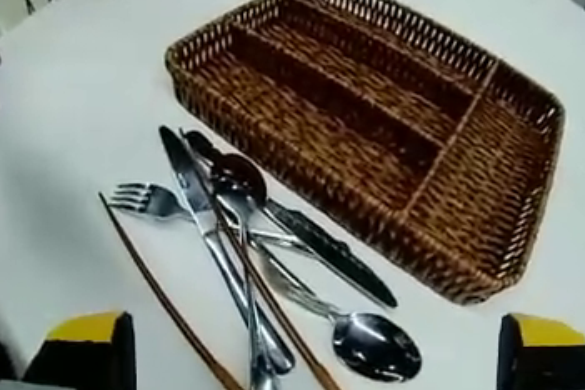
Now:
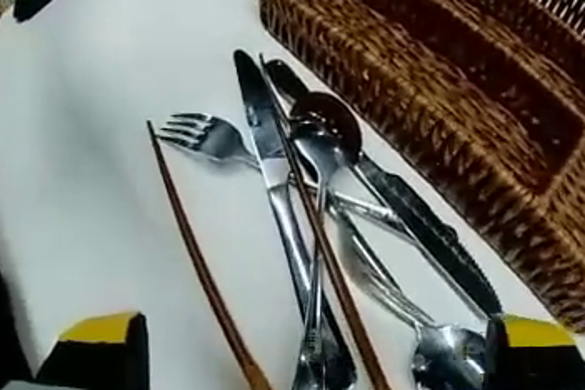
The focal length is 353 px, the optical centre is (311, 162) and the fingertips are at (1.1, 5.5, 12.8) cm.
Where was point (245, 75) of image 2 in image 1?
[171, 147]
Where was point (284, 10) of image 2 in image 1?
[194, 90]
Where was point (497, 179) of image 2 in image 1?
[365, 203]
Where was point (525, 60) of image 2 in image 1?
[391, 102]
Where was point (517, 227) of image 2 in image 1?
[390, 234]
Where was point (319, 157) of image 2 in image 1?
[237, 206]
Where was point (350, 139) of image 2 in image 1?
[258, 188]
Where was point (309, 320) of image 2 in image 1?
[251, 326]
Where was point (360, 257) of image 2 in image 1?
[279, 274]
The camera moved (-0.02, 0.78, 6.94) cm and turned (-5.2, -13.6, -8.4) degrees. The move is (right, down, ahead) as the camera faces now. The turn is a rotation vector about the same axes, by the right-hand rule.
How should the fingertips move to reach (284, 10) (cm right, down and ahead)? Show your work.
In image 1: (194, 90)
Lens distortion: too large to triangulate
Depth by eye: about 22.9 cm
Right of the camera: about -1.9 cm
Down from the camera: about -10.5 cm
Offset = (right, down, depth) - fingertips = (-1.9, -10.5, 22.9) - (1.1, 5.5, 12.8) = (-3.0, -16.0, 10.1) cm
If I closed now, would that point be between the fingertips? no
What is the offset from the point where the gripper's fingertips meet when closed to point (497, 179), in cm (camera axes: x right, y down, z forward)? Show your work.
In image 1: (365, 203)
Lens distortion: too large to triangulate
Depth by eye: about 15.0 cm
Right of the camera: about 8.8 cm
Down from the camera: about 0.8 cm
Offset = (right, down, depth) - fingertips = (8.8, 0.8, 15.0) - (1.1, 5.5, 12.8) = (7.7, -4.7, 2.2) cm
If I closed now, would that point be between the fingertips? no
